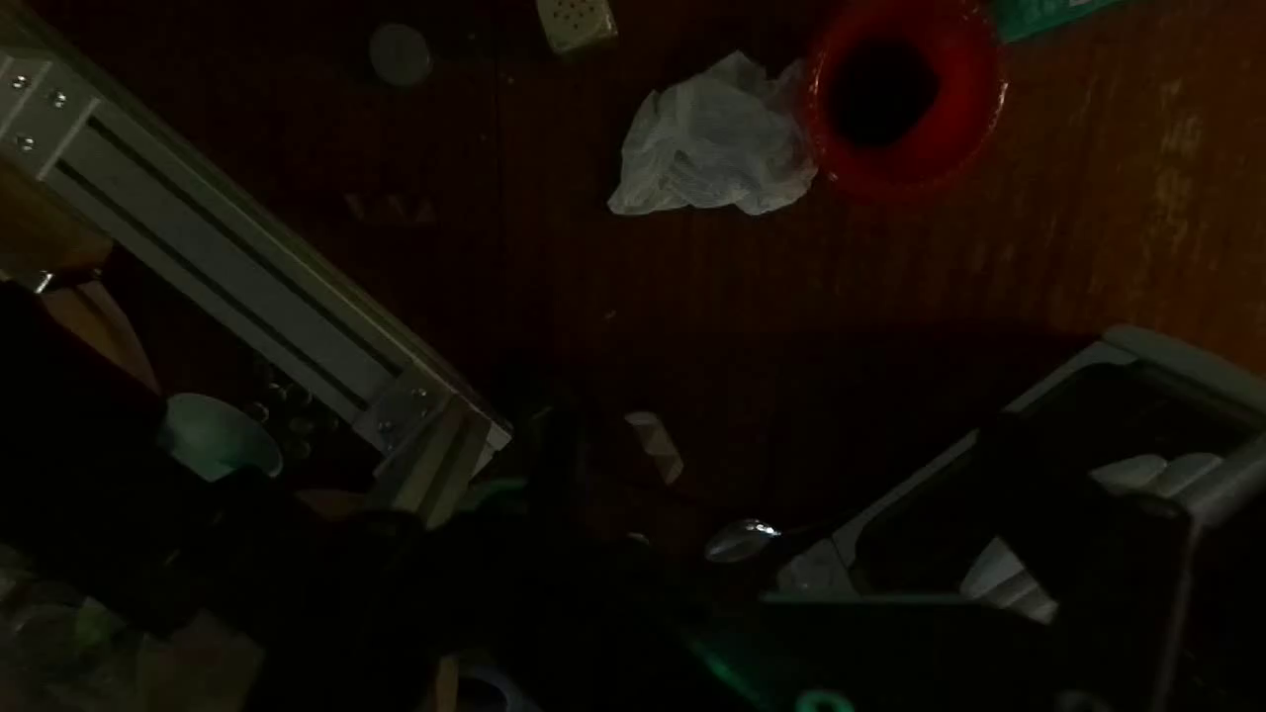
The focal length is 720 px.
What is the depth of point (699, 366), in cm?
63.4
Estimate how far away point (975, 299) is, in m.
0.62
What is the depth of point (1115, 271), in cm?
61.8
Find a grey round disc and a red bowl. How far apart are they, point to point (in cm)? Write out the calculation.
Grey round disc: pixel (398, 43), depth ≈ 52.7 cm
Red bowl: pixel (894, 171), depth ≈ 55.0 cm
Gap in the image plane ≈ 37.9 cm
Depth gap = 55.0 − 52.7 = 2.3 cm
Distance = √(gap in the image plane² + depth gap²) = √(37.9² + 2.3²) = 38.0 cm
